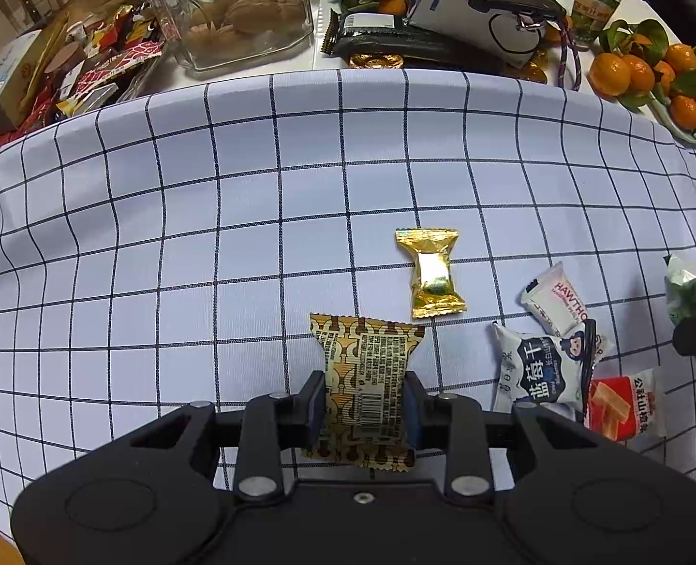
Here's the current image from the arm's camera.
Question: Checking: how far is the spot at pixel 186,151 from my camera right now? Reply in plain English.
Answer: The distance from the camera to the spot at pixel 186,151 comes out to 21.0 cm.

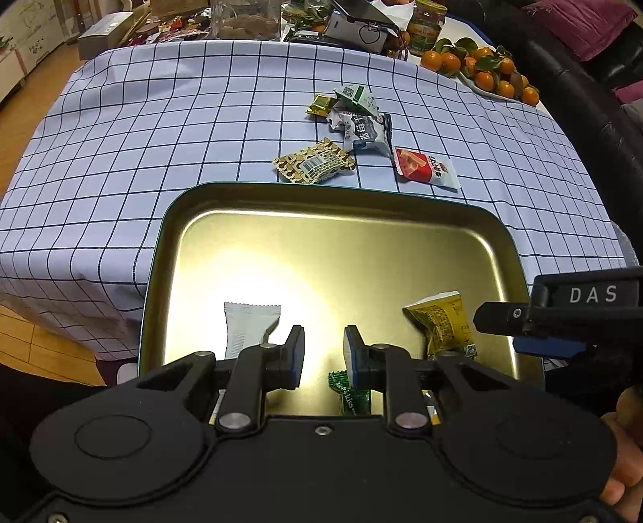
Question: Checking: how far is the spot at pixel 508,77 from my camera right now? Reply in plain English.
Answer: The distance from the camera to the spot at pixel 508,77 comes out to 42.7 cm.

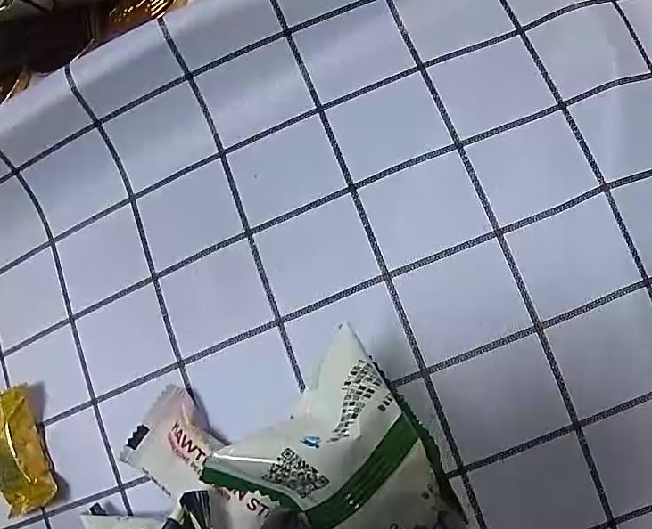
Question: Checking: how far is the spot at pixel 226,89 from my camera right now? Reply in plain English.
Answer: The distance from the camera to the spot at pixel 226,89 comes out to 25.7 cm.

